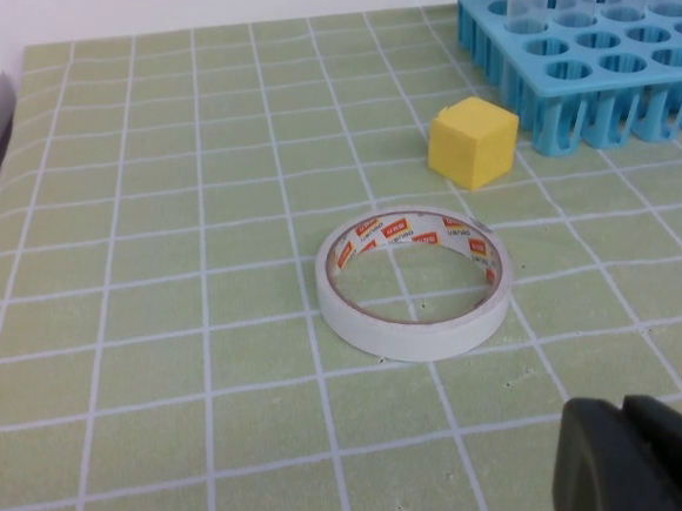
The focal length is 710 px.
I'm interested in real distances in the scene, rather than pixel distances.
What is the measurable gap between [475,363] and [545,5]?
26.1 cm

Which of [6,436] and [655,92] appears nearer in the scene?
[6,436]

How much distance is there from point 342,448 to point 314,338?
0.062 metres

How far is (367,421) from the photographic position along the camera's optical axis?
289 millimetres

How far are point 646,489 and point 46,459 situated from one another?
0.836ft

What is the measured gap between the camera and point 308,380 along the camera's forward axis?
0.308 metres

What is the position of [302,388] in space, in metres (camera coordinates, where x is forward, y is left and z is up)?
(0.305, 0.016, -0.057)

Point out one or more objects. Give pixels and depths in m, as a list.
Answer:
- blue plastic rack [597, 85]: 0.401 m
- green gridded table [140, 333]: 0.335 m
- yellow cube [470, 141]: 0.395 m

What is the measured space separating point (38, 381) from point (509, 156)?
279 mm

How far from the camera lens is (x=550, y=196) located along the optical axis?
40.7 centimetres

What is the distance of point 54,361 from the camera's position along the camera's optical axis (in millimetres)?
323

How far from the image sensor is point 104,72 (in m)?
0.560

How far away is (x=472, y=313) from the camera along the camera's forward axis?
31.2cm

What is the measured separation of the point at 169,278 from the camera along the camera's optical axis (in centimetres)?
36.5

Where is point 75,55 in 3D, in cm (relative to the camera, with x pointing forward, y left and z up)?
(58.5, 21.4, 16.1)

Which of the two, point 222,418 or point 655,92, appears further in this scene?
point 655,92

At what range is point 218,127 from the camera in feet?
1.599

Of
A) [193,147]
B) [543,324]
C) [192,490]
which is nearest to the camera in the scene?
[192,490]
